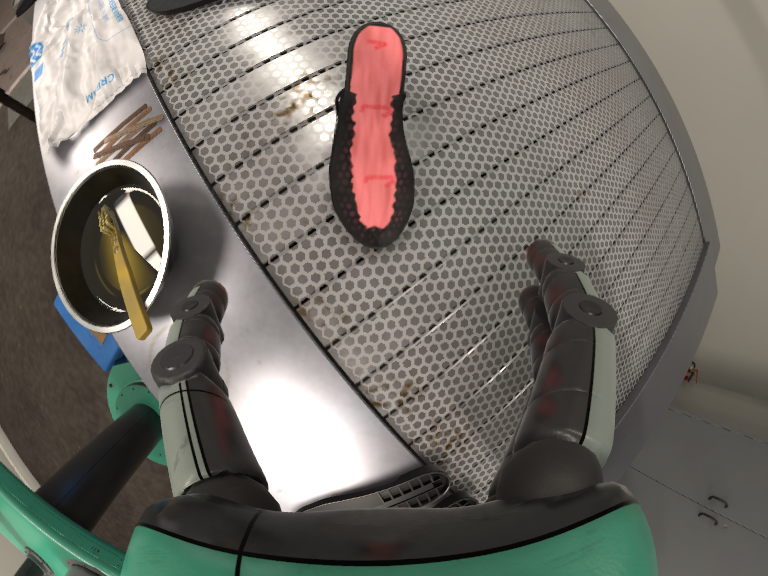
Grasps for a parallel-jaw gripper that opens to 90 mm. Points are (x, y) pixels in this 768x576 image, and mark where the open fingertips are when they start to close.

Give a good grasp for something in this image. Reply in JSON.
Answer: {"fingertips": [[325, 129], [407, 113]]}

